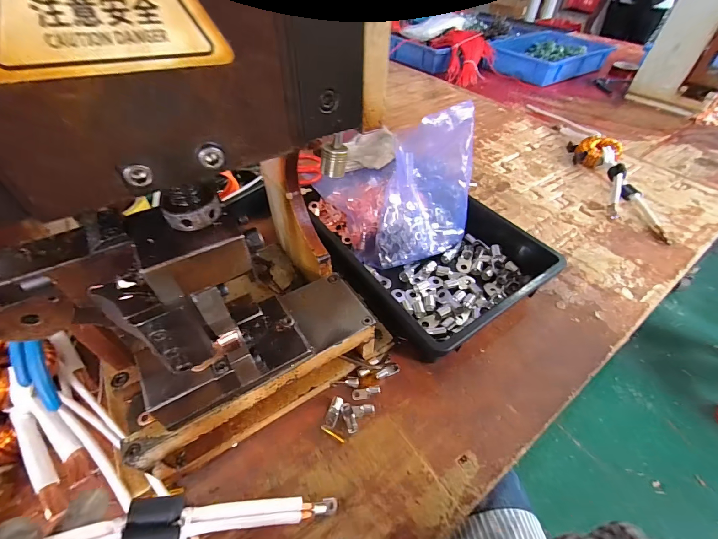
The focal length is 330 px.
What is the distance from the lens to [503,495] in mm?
497

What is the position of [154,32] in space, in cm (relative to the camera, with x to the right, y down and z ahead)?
(-7.5, -8.7, 12.1)

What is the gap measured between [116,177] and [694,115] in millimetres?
1343

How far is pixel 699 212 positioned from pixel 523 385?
1.763ft

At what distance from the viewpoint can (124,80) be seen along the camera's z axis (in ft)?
0.41

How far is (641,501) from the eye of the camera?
2.979 feet

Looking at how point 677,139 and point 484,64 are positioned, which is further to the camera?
point 484,64

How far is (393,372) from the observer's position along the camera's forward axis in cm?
39.3

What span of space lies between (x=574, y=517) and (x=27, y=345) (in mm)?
1259

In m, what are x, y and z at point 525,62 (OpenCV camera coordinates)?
(0.542, -0.674, 1.067)

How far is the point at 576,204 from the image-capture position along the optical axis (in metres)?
0.62

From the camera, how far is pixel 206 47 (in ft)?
0.43

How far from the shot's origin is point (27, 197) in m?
0.13

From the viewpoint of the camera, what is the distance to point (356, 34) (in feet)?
0.53

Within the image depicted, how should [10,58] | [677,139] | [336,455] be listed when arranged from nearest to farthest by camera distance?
[10,58] → [336,455] → [677,139]

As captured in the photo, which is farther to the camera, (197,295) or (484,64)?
(484,64)

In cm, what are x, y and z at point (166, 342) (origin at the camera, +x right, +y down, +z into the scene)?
(-11.6, 4.4, 19.7)

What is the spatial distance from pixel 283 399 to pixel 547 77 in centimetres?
123.2

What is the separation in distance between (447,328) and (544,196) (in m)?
0.40

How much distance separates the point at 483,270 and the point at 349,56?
39.0 cm

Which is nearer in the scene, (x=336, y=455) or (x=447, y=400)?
(x=336, y=455)

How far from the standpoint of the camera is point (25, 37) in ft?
0.34

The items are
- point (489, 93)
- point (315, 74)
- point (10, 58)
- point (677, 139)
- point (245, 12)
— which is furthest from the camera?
point (489, 93)
